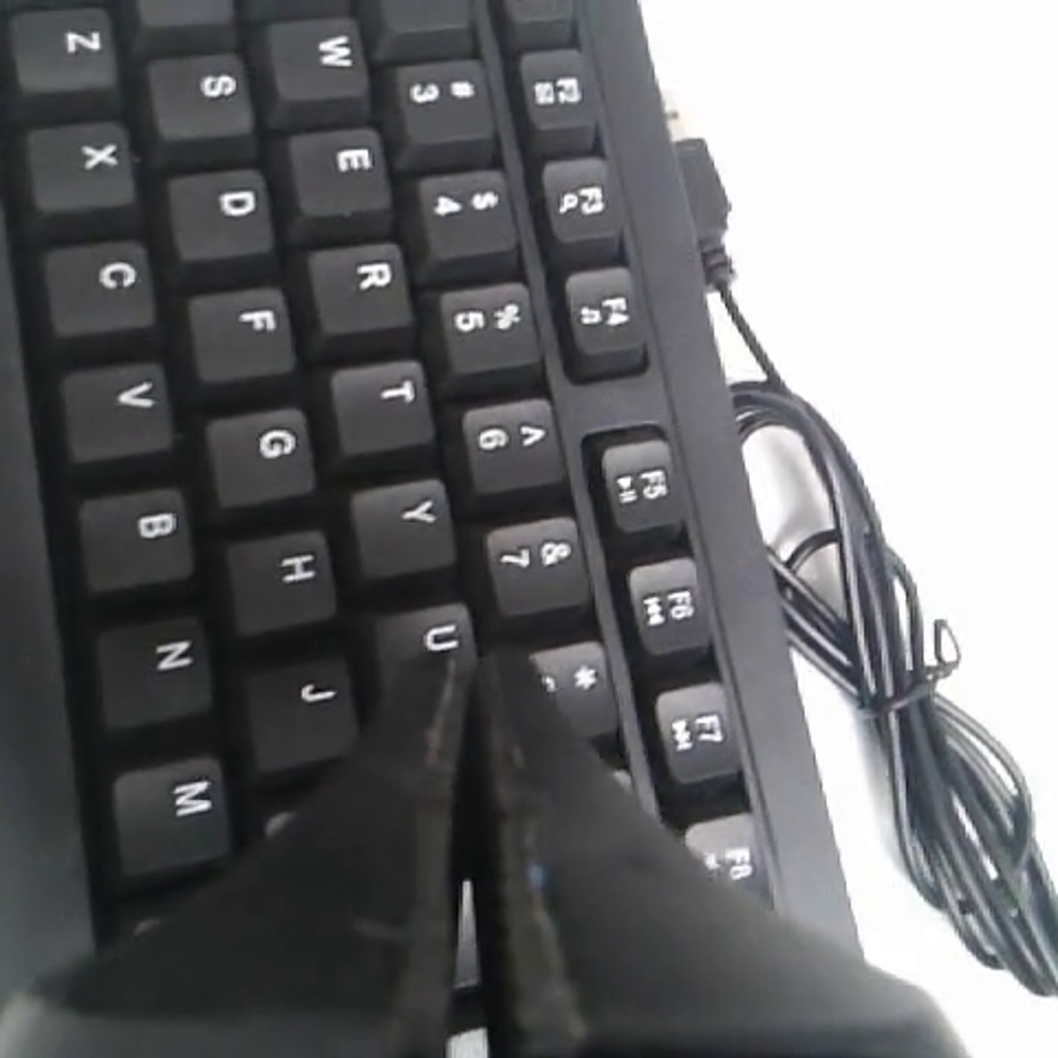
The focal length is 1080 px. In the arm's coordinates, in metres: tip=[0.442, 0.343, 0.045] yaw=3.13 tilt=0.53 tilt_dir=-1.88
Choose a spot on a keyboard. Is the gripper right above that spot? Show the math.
Keyboard: pixel (239, 441)
Spot straight below the gripper: (419, 756)
Error right in the picture ≈ -0.027 m
Error up in the picture ≈ 0.045 m
Picture right, in the arm's axes = (cos(yaw), sin(yaw)) = (cos(3.13), sin(3.13)) = (-1.000, 0.012)
Picture up, in the arm's axes = (-sin(yaw), cos(yaw)) = (-0.012, -1.000)
Move = error right × picture right + error up × picture up = -0.027 × (-1.000, 0.012) + 0.045 × (-0.012, -1.000) = (0.026, -0.045) m
Target = tip + move = (0.442, 0.343) + (0.026, -0.045) = (0.468, 0.298) m
Distance to move = √(0.026² + (-0.045)²) = 0.052 m
Lined up (within 0.02 m)? 0.052 ≥ 0.02, so no
